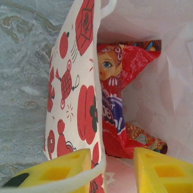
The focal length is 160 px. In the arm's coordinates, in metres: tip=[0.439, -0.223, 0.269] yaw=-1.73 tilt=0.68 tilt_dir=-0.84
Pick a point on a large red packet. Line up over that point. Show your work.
Large red packet: pixel (115, 100)
Where the gripper would land: (55, 121)
Offset right in the picture ~ 0.050 m
Offset up in the picture ~ 0.036 m
Picture right, in the arm's axes = (cos(yaw), sin(yaw)) = (cos(-1.73), sin(-1.73)) = (-0.159, -0.987)
Picture up, in the arm's axes = (-sin(yaw), cos(yaw)) = (0.987, -0.159)
Move = offset right * picture right + offset up * picture up = 0.050 * (-0.159, -0.987) + 0.036 * (0.987, -0.159) = (0.028, -0.055) m
Goal = tip + move = (0.439, -0.223) + (0.028, -0.055) = (0.467, -0.278) m
Length of the move = sqrt(0.028**2 + (-0.055)**2) = 0.062 m
Lined up before moving (within 0.02 m)? 0.062 >= 0.02, so no
